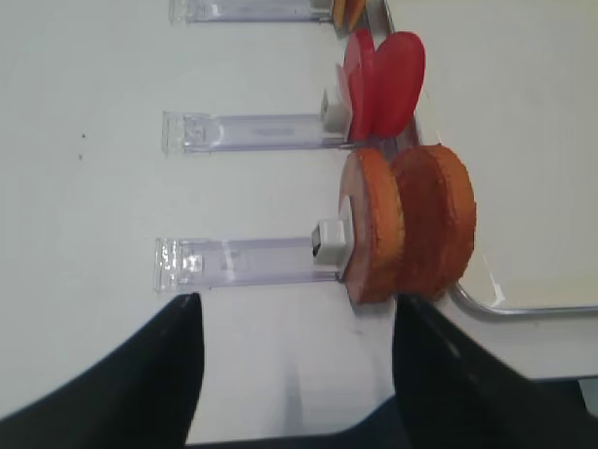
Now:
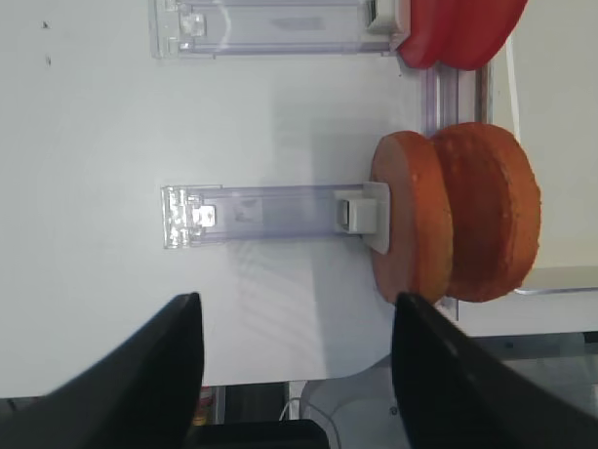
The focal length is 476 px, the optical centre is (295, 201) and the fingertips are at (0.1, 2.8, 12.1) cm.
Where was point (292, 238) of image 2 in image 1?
[274, 284]
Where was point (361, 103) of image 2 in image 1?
[327, 179]
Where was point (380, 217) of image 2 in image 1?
[346, 230]
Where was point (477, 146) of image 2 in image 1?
[420, 160]
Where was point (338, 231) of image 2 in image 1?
[315, 272]
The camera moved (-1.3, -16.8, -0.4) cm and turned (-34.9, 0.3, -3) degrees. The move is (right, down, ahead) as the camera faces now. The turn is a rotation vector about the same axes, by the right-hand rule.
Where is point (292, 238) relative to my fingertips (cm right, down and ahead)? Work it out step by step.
Match in image 1: (274, 284)
Lens distortion: small
Corrected for the turn = (274, 284) rotated by (34.9, -0.3, 3) degrees = (273, -22)
Parallax in y = -22 - 238 = -260 px
Pixels from centre = -22 - 201 = -223 px
Depth = (focal length * move down - pixels from centre * move ahead) / parallax = (476 * (-16.8) - (-223) * (-0.4)) / (-260) = (-7996.8 - 89.2) / (-260) = -8086 / (-260) = 31.1 cm
Right of the camera = (x - centre x) * depth / focal length = (292 - 295) * 31.1 / 476 = -0.2 cm
Down from the camera = (y - centre y) * depth / focal length = (238 - 201) * 31.1 / 476 = 2.4 cm
Offset = (right, down, depth) - fingertips = (-0.2, 2.4, 31.1) - (0.1, 2.8, 12.1) = (-0.3, -0.4, 19.0) cm
Is that point where the fingertips would close? no
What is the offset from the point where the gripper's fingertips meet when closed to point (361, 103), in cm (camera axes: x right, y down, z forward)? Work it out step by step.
Match in image 1: (327, 179)
Lens distortion: small
Corrected for the turn = (327, 179) rotated by (34.9, -0.3, 3) degrees = (343, -162)
Parallax in y = -162 - 103 = -265 px
Pixels from centre = -162 - 201 = -363 px
Depth = (focal length * move down - pixels from centre * move ahead) / parallax = (476 * (-16.8) - (-363) * (-0.4)) / (-265) = (-7996.8 - 145.2) / (-265) = -8142 / (-265) = 30.7 cm
Right of the camera = (x - centre x) * depth / focal length = (361 - 295) * 30.7 / 476 = 4.3 cm
Down from the camera = (y - centre y) * depth / focal length = (103 - 201) * 30.7 / 476 = -6.3 cm
Offset = (right, down, depth) - fingertips = (4.3, -6.3, 30.7) - (0.1, 2.8, 12.1) = (4.2, -9.1, 18.6) cm
Is that point where the fingertips would close? no
